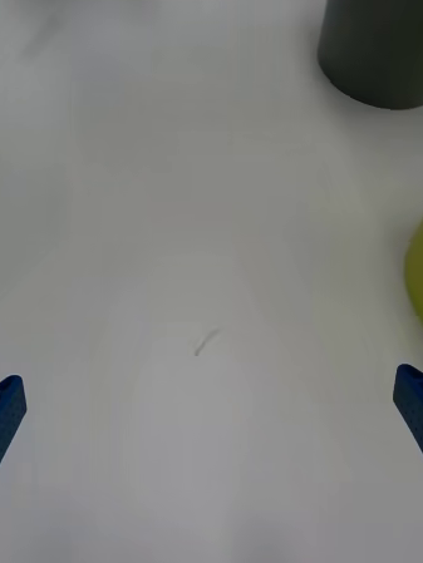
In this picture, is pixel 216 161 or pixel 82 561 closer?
pixel 82 561

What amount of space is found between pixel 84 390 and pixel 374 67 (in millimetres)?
423

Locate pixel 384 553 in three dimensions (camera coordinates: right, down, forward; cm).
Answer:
(11.7, 18.4, 34.5)

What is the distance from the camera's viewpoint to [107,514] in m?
0.334

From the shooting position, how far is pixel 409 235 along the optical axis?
18.46 inches

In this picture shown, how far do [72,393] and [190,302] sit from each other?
0.115 m

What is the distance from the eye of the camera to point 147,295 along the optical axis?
410 millimetres

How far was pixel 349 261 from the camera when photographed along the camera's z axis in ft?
1.471

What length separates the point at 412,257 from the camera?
431 mm

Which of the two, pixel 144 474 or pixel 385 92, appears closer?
pixel 144 474

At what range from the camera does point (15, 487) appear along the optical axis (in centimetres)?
33.6

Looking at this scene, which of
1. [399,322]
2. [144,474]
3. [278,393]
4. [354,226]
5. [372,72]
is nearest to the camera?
[144,474]

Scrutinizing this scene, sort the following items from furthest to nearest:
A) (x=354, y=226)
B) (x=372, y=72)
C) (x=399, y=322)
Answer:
(x=372, y=72)
(x=354, y=226)
(x=399, y=322)

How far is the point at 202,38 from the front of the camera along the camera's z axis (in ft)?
1.869

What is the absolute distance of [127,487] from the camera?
13.51 inches

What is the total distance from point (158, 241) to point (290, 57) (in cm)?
30.3

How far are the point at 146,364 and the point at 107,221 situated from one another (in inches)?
5.37

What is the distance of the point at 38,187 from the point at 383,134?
1.189ft

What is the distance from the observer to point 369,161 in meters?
0.506

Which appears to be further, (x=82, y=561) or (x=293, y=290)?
(x=293, y=290)

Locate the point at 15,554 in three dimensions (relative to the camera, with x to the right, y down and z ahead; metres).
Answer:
(-0.123, 0.172, 0.319)

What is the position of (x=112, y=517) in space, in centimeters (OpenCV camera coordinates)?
(-6.5, 15.5, 33.3)

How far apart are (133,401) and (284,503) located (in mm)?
127
